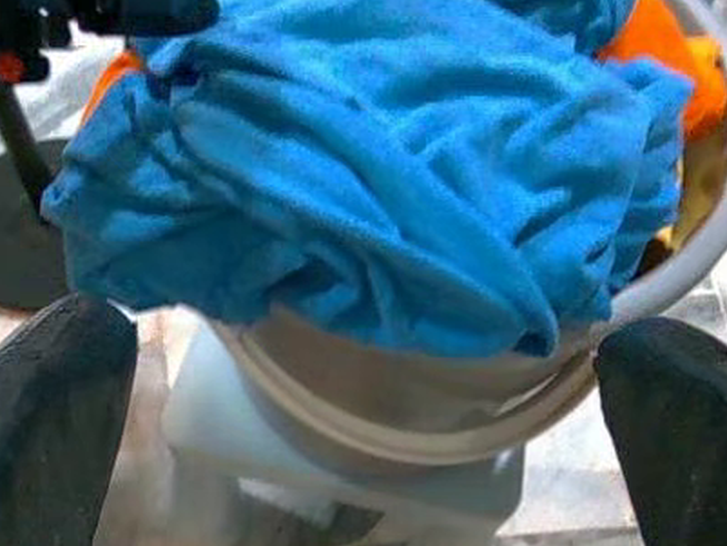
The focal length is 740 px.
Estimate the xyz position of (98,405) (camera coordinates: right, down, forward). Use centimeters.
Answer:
(-3.1, 1.6, 8.4)

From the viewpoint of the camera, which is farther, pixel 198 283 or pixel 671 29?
pixel 671 29

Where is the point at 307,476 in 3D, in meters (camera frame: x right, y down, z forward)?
(-0.045, 0.164, 0.571)

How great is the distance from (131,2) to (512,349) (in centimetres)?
18.6

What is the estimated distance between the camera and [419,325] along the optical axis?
0.887 feet

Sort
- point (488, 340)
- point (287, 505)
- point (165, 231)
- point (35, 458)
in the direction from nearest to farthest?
point (35, 458), point (488, 340), point (165, 231), point (287, 505)

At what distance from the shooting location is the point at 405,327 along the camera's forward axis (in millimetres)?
270

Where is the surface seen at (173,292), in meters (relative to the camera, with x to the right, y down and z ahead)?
(-0.081, 0.009, 0.305)

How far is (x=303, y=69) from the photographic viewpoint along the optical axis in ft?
0.926

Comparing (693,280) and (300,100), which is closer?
(300,100)

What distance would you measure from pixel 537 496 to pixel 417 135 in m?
0.687

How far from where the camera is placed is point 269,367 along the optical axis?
13.48 inches

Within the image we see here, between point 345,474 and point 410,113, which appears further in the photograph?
point 345,474

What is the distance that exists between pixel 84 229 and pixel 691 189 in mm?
293

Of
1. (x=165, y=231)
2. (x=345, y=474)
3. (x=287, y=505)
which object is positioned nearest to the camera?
(x=165, y=231)

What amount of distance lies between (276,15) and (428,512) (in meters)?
0.414

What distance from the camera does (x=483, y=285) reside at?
25.6cm

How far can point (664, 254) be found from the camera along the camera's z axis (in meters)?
0.338

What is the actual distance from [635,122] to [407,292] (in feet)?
0.354

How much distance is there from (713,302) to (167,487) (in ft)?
2.503

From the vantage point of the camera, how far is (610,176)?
0.278m

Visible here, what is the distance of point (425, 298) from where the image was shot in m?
0.263

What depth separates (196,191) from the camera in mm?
288
